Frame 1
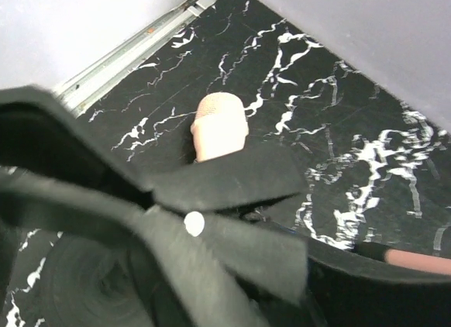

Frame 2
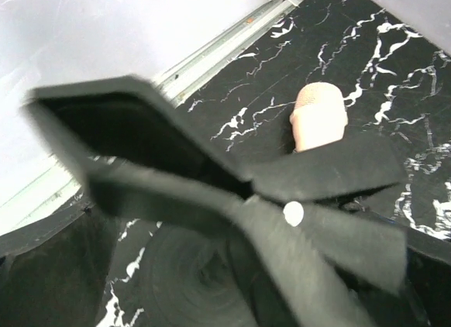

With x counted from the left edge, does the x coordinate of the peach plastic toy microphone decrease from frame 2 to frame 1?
Yes.
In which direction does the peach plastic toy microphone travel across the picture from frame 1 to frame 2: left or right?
Right.
